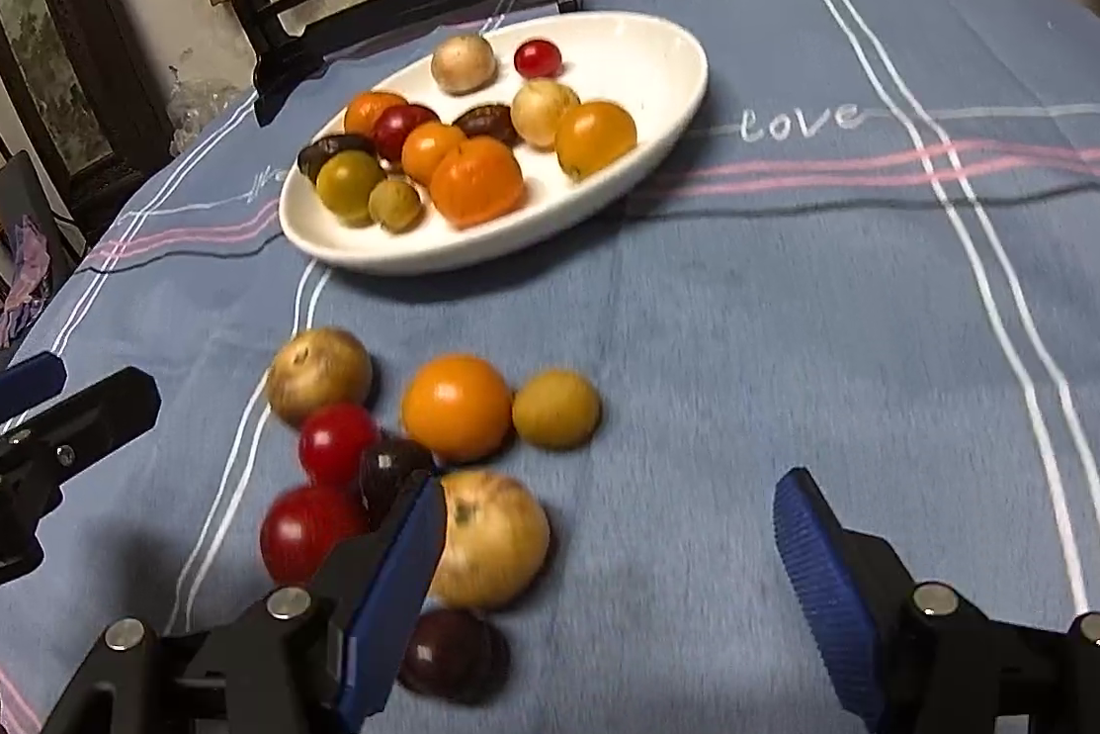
6 centimetres of clearance, enough for the tan round fruit at column 558, row 405?
1. Yes 2. No
1

What is the depth value of the white oval dish?
1. 35 centimetres 2. 25 centimetres 3. 49 centimetres
1

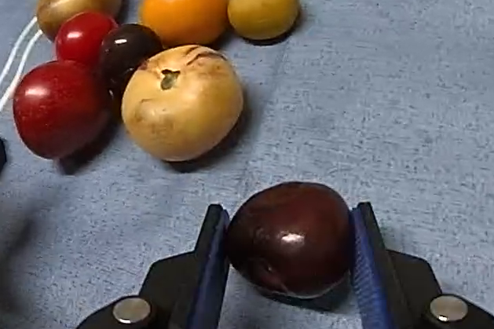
What is the depth value of the tan round fruit at column 182, row 99?
1. 99 centimetres 2. 53 centimetres 3. 28 centimetres 4. 15 centimetres
4

